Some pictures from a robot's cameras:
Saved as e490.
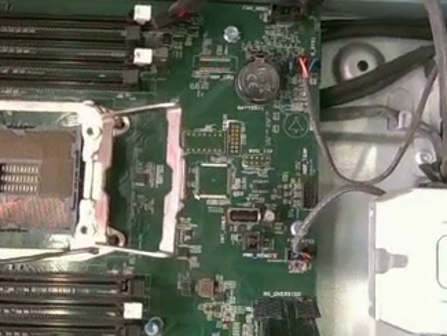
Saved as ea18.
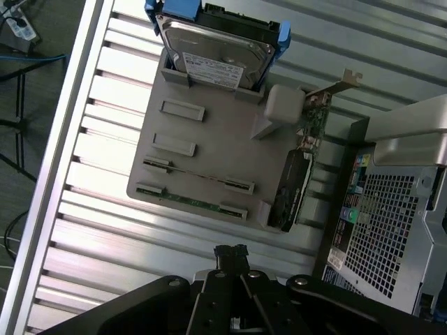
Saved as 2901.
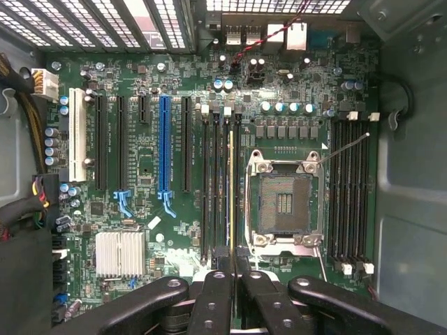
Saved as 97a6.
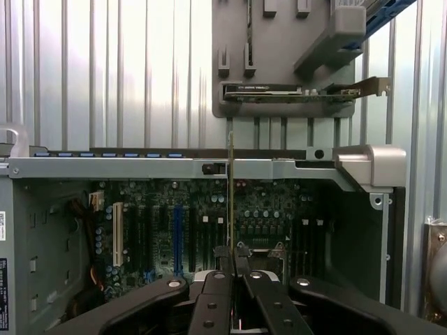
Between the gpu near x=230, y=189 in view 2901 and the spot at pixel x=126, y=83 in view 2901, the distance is 14.2 centimetres.
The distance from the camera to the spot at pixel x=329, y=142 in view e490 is 27.9 centimetres.
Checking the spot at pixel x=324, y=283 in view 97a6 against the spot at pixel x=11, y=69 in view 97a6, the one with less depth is the spot at pixel x=324, y=283 in view 97a6.
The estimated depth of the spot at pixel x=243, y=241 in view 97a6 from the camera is 38.7 centimetres.
